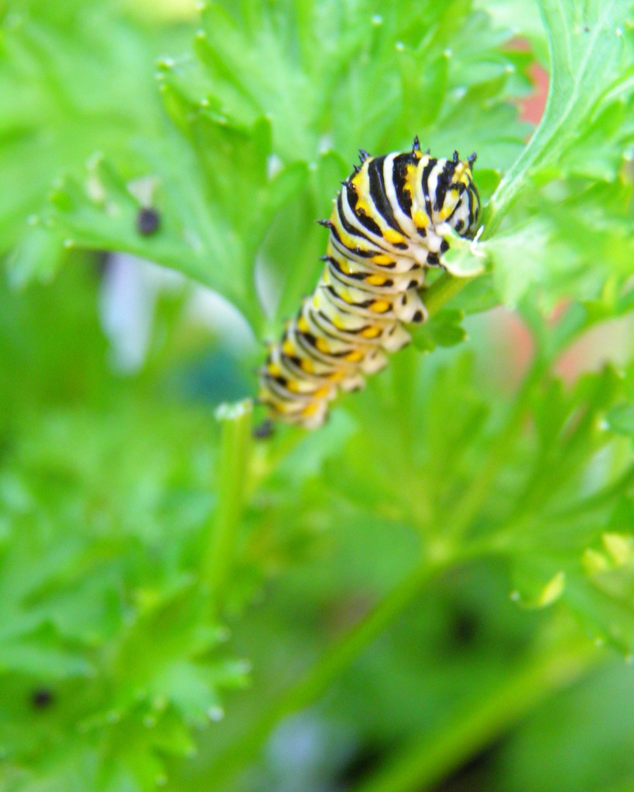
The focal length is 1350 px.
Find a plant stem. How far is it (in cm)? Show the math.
Pixel: (227, 494)
Edge pixels: (213, 608), (241, 401)
Span in pixels = √((241 - 213)² + (608 - 401)²) = 209 px
Actual span ≈ 2.0 cm
Distance from the camera = focal length · actual span / span in pixels = 1350 · 2.0 / 209 = 12.9 cm
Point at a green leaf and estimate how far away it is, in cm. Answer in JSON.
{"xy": [440, 330], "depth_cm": 10.9}
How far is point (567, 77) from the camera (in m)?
0.104
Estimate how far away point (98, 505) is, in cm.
16.3
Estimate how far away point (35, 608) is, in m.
0.133
